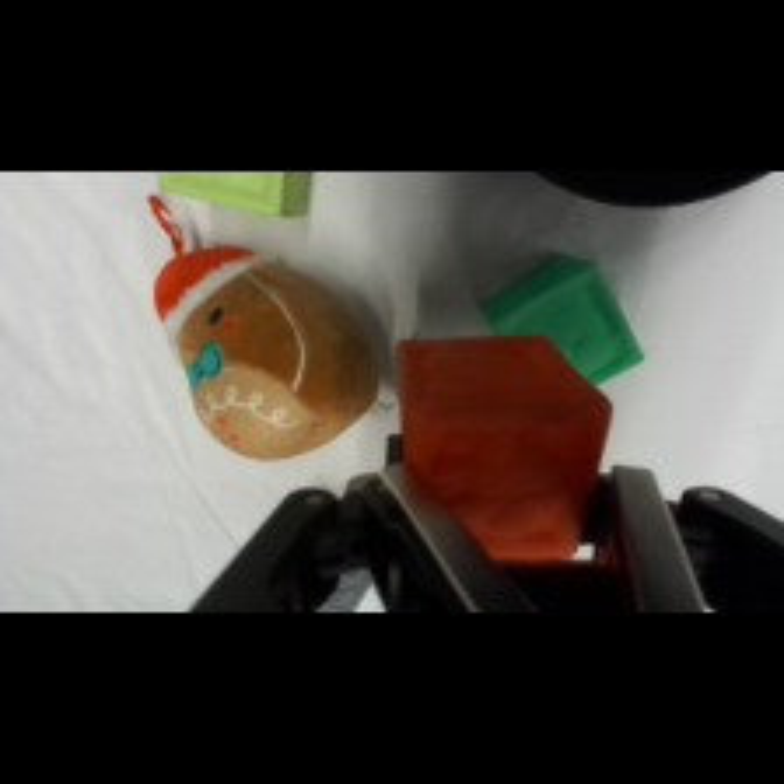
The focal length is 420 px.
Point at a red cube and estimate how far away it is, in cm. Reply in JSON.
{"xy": [505, 435], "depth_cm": 11.1}
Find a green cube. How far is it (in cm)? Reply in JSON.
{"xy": [568, 299], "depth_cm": 19.6}
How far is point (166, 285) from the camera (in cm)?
21.4
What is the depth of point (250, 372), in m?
0.18
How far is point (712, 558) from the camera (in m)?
0.10
